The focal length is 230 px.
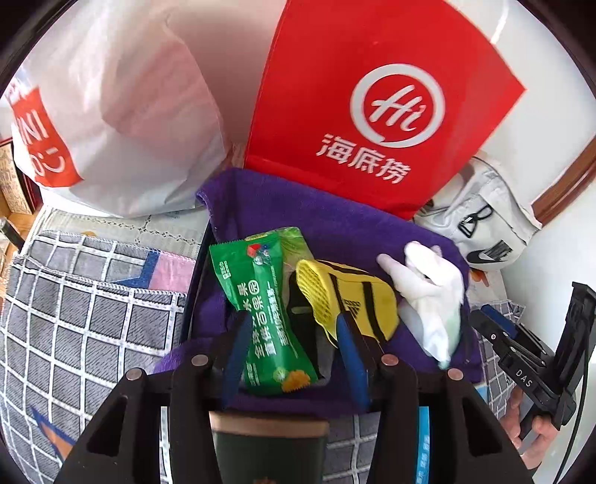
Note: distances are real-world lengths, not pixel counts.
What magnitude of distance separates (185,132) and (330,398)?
249 mm

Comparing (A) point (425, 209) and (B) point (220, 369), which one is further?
(A) point (425, 209)

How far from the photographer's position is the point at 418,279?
0.642 feet

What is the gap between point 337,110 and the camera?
0.16m

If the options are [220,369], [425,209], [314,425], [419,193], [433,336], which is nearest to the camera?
[220,369]

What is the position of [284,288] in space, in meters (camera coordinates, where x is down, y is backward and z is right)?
(0.023, -0.178, -0.008)

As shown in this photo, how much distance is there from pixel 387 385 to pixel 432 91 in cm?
20.6

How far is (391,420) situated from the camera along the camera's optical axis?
0.05 metres

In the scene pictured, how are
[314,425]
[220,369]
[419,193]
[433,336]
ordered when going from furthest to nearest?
1. [419,193]
2. [433,336]
3. [314,425]
4. [220,369]

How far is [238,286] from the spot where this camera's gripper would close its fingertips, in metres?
0.06

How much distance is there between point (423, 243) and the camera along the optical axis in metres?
0.28

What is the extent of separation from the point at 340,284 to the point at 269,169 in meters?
0.14

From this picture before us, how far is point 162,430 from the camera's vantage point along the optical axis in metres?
0.12

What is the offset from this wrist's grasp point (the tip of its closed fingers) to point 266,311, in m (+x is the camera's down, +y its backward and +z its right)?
(0.004, -0.035, -0.021)

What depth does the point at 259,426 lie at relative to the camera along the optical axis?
0.10 metres

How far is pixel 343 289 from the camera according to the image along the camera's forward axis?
0.618 feet

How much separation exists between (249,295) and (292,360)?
2.29 inches

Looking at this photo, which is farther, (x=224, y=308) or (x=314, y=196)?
(x=314, y=196)

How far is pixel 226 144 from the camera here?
209 millimetres

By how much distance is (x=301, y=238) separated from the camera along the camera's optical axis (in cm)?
21.1

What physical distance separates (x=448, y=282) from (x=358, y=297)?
0.09m

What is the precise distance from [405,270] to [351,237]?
0.07 metres

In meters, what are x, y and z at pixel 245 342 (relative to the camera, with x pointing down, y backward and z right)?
(0.040, -0.103, -0.024)

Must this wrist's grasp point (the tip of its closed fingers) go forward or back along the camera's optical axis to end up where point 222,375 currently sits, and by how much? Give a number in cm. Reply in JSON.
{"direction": "back", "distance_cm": 5.9}

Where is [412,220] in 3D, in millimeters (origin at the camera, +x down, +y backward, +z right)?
(-61, -331, 190)

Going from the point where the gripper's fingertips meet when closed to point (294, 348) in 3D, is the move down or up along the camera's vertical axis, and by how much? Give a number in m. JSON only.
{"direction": "down", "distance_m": 0.031}

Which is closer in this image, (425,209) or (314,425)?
(314,425)
